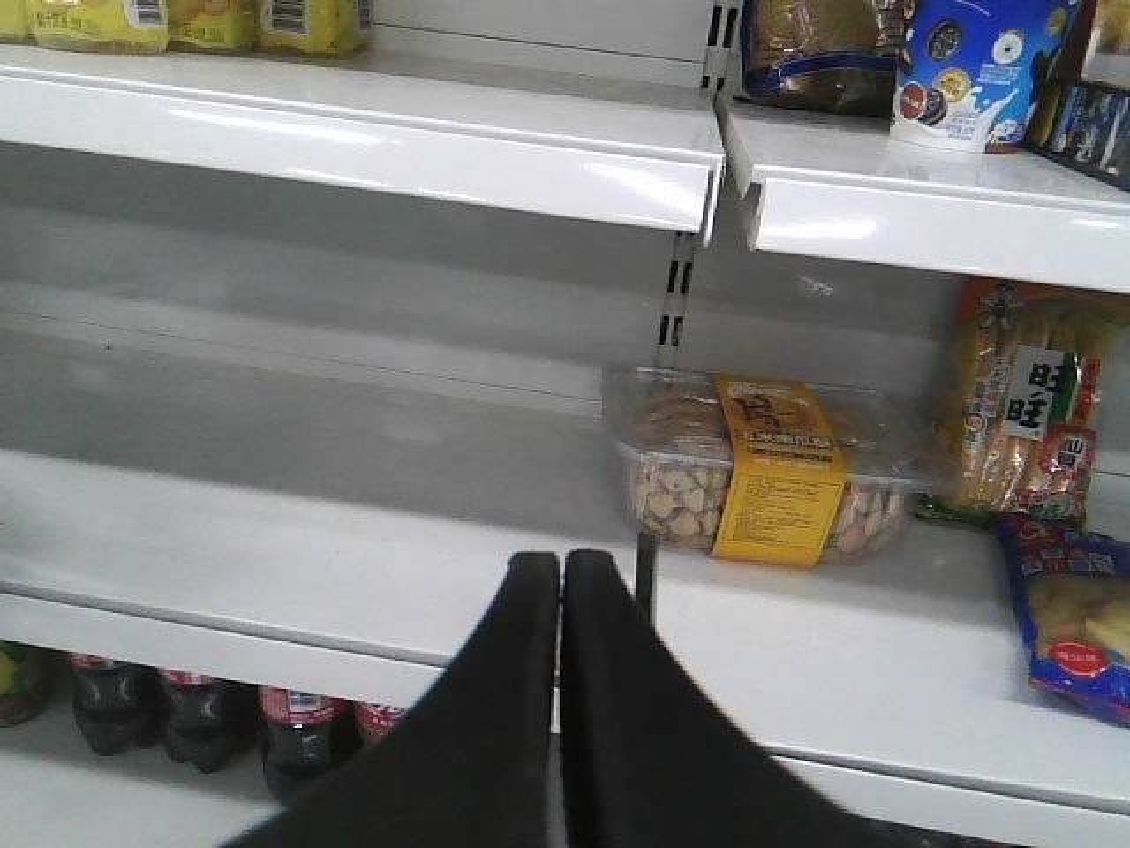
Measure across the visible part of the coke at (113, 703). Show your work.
Physical span ≈ 7.5 cm
Endpoints: (73, 705), (161, 701)
Span in the image = sqrt((161 - 73)^2 + (705 - 701)^2) = 88 px
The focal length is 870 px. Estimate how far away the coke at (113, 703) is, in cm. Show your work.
Distance from the camera = focal length * physical span / span in the image = 870 * 7.5 / 88 = 74.1 cm
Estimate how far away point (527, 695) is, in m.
0.080
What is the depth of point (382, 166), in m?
0.379
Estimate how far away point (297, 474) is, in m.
0.678
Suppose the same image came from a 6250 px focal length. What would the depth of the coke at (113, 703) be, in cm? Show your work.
Distance from the camera = focal length * physical span / span in the image = 6250 * 7.5 / 88 = 532.7 cm
